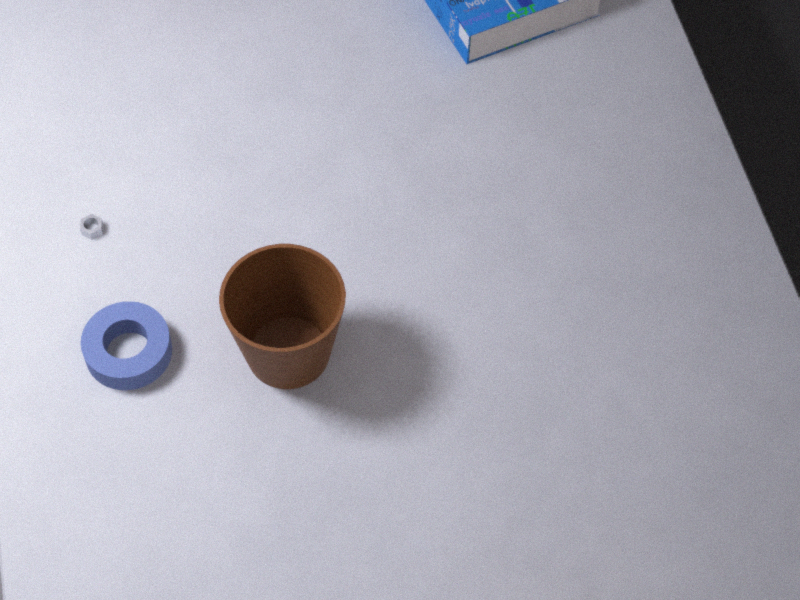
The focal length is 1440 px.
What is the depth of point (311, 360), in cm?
99.0
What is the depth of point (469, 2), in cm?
117.9
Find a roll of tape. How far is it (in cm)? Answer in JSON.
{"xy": [136, 365], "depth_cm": 101.8}
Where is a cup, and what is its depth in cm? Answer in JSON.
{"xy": [284, 312], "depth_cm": 105.3}
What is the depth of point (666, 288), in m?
1.08
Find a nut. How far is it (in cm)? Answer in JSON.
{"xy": [88, 222], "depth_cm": 109.9}
